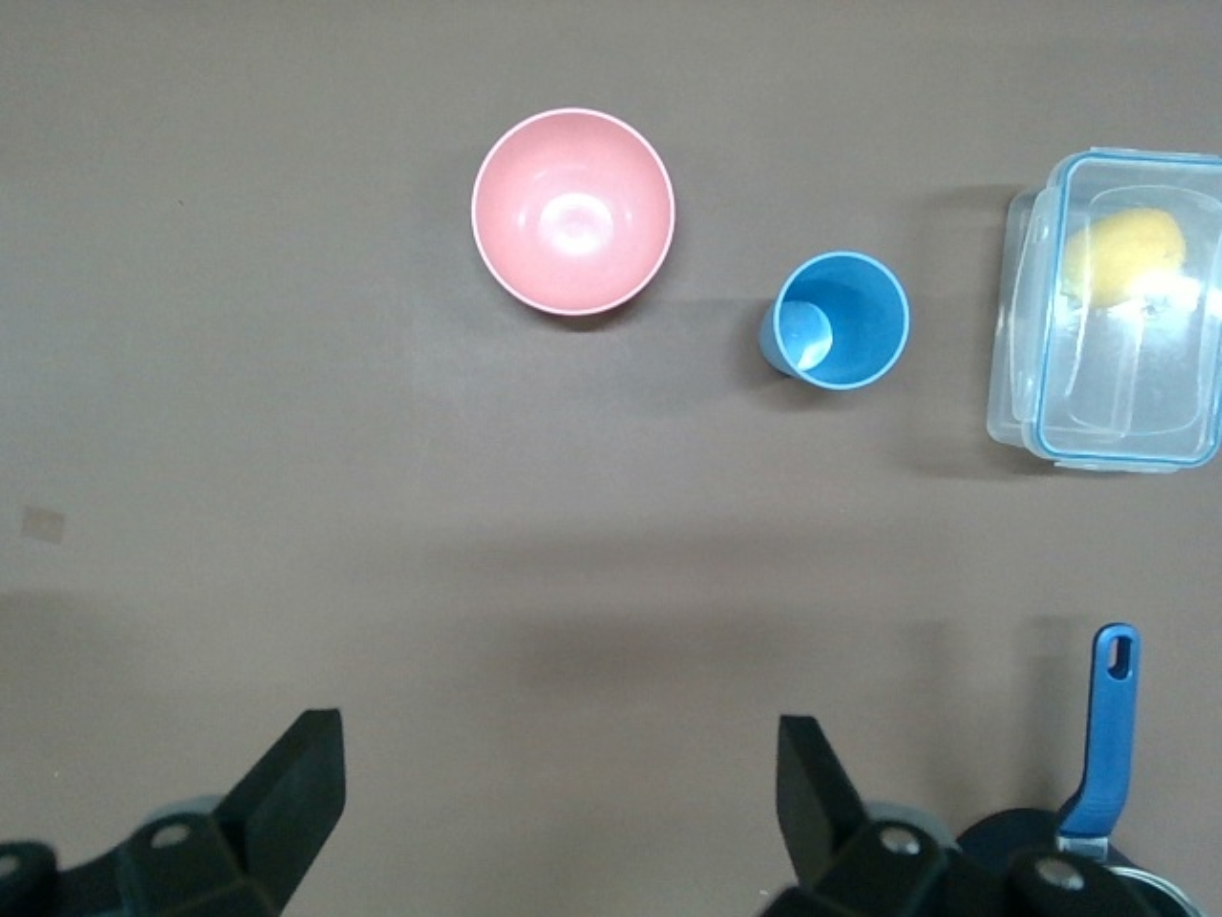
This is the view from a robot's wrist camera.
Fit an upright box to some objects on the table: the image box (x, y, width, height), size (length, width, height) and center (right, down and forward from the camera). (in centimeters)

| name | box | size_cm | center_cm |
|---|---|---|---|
| pink bowl | [472, 109, 204, 206] | [13.3, 13.1, 4.7] | [-2.6, -16.8, 52.2] |
| blue cup | [758, 252, 151, 138] | [8.7, 8.0, 9.9] | [14.1, -9.0, 50.4] |

